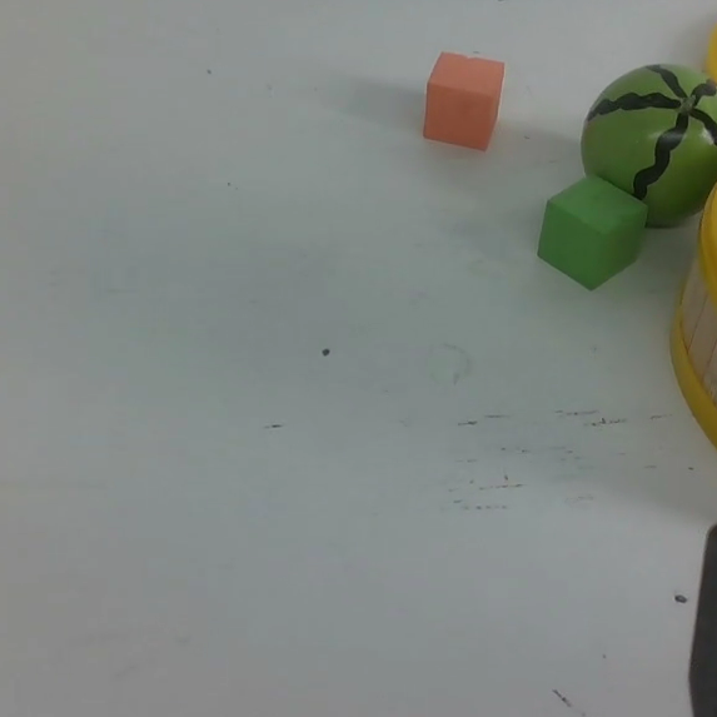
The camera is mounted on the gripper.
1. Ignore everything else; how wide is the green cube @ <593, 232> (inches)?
About 2.0 in across.
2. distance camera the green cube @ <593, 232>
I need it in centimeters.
About 51.0 cm.
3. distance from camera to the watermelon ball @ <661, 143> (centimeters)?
About 52.2 cm.
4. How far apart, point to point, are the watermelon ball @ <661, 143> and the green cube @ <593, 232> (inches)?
roughly 2.2 in
